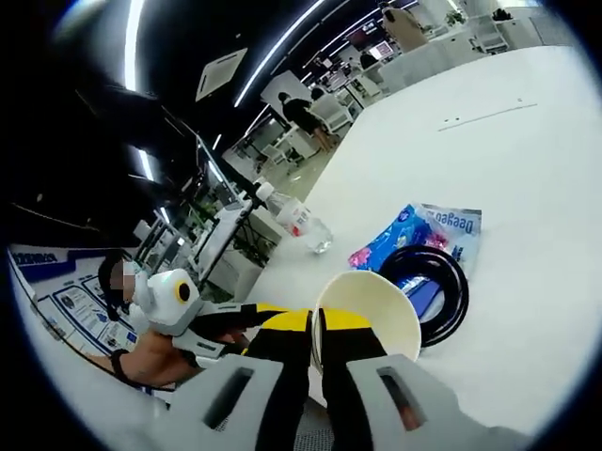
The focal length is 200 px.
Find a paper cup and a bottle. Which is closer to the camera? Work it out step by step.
Paper cup: pixel (364, 293), depth ≈ 12.0 cm
Bottle: pixel (289, 211), depth ≈ 35.2 cm
Depths: 12.0 < 35.2
Answer: paper cup
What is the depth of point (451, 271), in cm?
16.9
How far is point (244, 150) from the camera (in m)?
5.156
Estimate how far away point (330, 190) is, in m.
0.582
